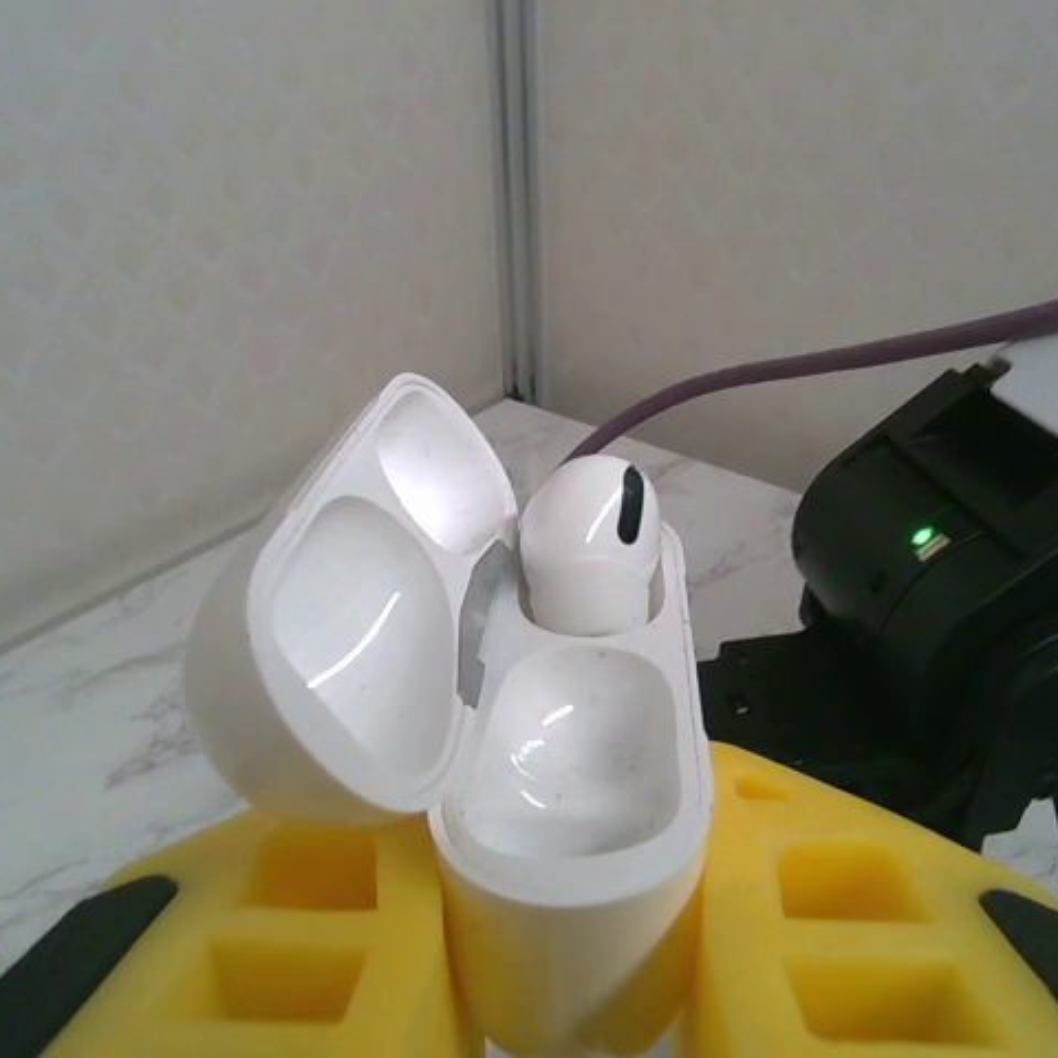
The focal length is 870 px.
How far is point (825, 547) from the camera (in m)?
0.227
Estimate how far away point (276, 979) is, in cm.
6.0
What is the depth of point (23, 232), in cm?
54.9
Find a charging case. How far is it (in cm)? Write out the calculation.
Pixel: (375, 682)
Opposite edges: (285, 497), (692, 893)
Span in pixels = √((692 - 285)² + (893 - 497)²) = 568 px
Actual span ≈ 4.5 cm
Distance from the camera = focal length · actual span / span in pixels = 870 · 4.5 / 568 = 6.9 cm
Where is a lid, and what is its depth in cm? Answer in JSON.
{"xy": [325, 673], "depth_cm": 6.6}
